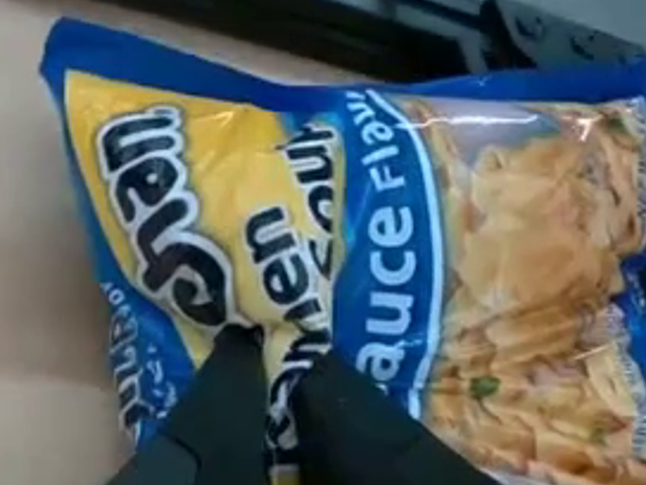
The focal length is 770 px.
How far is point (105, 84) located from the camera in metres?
0.120

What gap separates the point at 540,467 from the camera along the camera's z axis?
0.404ft

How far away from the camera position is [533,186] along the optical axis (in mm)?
136

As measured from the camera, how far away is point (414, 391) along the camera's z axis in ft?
0.374

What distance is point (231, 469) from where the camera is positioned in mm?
66

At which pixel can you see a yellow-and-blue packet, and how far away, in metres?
[414, 260], 0.118 metres

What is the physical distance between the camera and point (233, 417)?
0.077 meters

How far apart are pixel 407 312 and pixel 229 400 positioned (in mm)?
41

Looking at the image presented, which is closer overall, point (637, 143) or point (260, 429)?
point (260, 429)

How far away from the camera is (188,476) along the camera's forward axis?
65 millimetres

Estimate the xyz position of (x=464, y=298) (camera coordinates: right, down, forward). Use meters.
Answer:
(0.021, 0.008, 0.122)

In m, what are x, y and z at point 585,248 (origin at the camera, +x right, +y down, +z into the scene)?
(0.042, 0.001, 0.137)

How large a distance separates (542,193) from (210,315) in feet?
0.208

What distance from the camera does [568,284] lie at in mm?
134

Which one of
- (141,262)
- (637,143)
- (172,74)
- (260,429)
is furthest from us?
(637,143)

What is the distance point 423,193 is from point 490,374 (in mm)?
30

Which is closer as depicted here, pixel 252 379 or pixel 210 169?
pixel 252 379

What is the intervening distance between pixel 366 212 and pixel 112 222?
38 mm
